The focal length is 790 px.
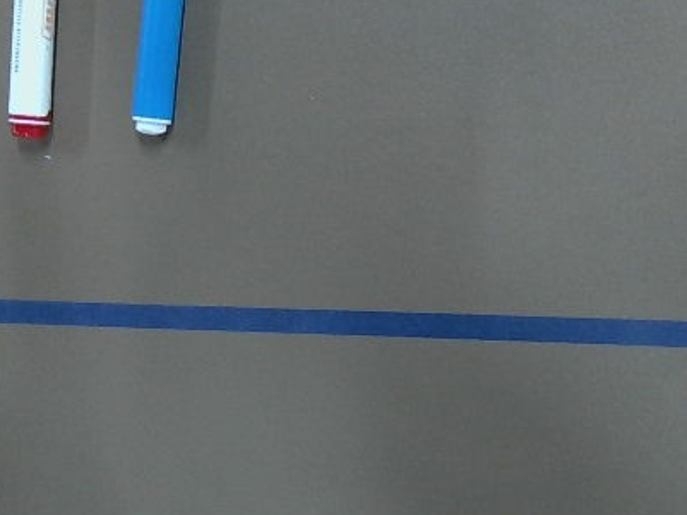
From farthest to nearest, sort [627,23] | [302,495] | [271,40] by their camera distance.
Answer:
[302,495]
[271,40]
[627,23]

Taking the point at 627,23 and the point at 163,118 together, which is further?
the point at 163,118

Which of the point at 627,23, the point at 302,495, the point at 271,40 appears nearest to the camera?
the point at 627,23

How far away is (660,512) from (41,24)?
30.5 centimetres

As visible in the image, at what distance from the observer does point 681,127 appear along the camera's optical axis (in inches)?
11.22

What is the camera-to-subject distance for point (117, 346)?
330 millimetres

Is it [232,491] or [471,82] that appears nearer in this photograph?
[471,82]

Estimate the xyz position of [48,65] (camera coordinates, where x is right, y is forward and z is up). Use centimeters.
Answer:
(-11.7, 31.2, 7.6)

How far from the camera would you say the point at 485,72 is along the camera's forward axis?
0.962 ft

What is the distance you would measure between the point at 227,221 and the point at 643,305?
0.164 m

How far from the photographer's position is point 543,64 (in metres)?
0.290

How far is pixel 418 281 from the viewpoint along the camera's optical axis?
30.8 centimetres

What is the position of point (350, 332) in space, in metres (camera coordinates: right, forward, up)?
(0.003, 0.314, -0.030)

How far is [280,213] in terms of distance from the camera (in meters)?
0.312

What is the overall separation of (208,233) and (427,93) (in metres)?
0.103

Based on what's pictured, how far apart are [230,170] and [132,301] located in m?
0.068

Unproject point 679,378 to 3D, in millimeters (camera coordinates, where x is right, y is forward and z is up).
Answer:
(126, 297, -46)

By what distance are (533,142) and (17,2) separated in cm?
20.7

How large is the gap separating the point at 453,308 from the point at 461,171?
5.3cm

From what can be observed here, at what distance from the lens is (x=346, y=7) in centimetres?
29.8

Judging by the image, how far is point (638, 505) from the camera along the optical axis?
30.6 cm

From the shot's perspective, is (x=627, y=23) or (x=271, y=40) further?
(x=271, y=40)

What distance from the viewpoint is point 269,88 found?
307mm
